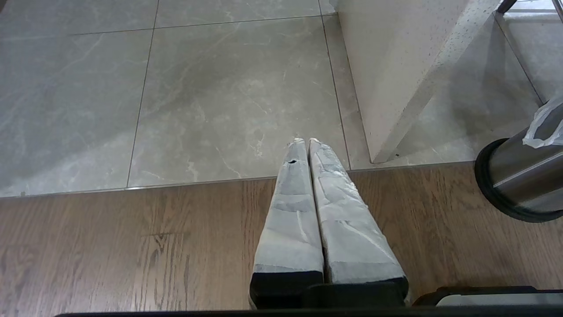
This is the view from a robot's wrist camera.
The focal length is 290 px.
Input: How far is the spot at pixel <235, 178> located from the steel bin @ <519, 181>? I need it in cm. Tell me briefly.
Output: About 68.2 cm.
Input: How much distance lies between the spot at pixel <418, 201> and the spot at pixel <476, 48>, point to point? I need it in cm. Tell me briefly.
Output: Straight line: 60.3 cm.
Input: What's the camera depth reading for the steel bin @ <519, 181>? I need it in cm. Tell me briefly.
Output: Depth: 64.2 cm.
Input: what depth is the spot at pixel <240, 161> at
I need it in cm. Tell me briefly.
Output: 81.1 cm.
